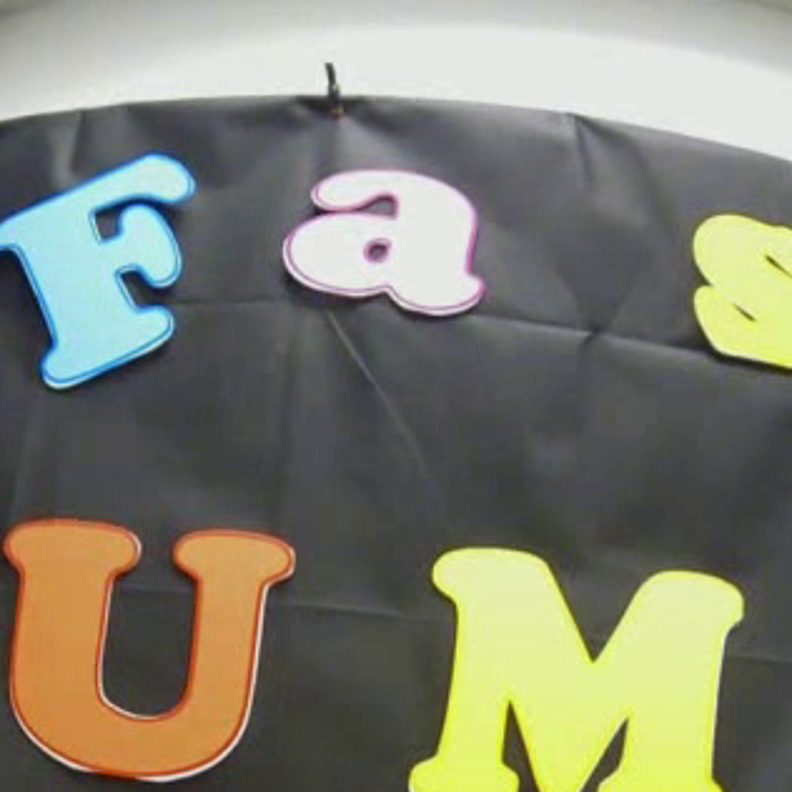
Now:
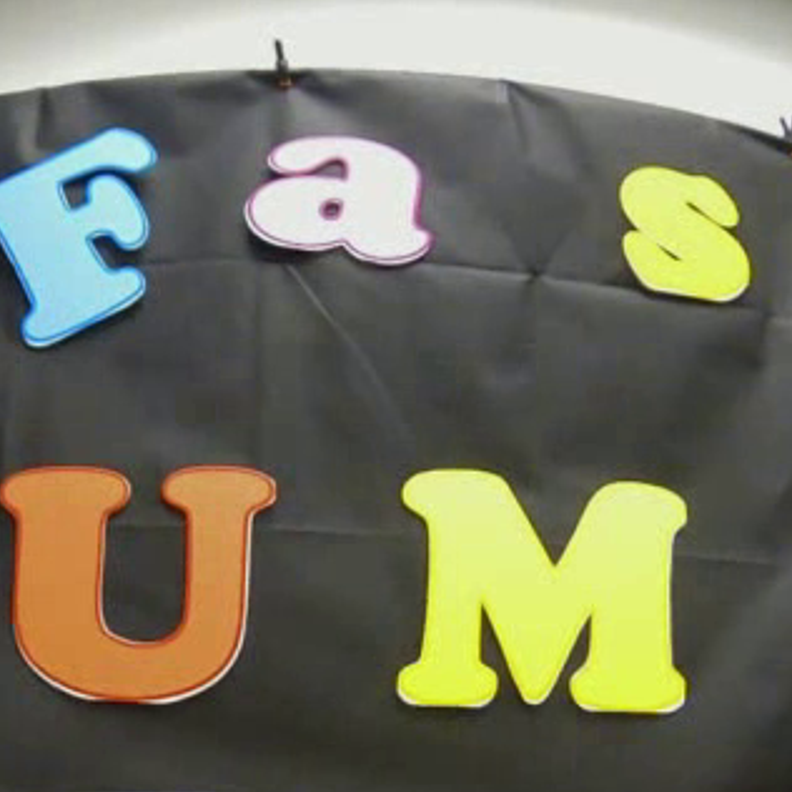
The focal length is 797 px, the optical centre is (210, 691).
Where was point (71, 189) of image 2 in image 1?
[103, 218]
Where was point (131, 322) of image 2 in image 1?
[155, 366]
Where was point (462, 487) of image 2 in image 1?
[498, 567]
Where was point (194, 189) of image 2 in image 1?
[232, 223]
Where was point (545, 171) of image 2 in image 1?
[612, 216]
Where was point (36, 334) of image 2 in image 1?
[56, 374]
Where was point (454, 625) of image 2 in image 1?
[478, 720]
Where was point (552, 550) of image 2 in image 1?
[592, 642]
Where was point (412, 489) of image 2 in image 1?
[443, 568]
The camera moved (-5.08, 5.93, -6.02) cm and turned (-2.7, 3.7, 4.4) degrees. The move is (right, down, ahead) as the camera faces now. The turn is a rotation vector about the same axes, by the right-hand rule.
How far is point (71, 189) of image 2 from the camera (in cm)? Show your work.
Same point in image 1: (103, 218)
Lens distortion: too large to triangulate
Estimated depth ≈ 84.8 cm
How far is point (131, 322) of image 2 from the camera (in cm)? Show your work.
Same point in image 1: (155, 366)
Lens distortion: too large to triangulate
Estimated depth ≈ 86.6 cm
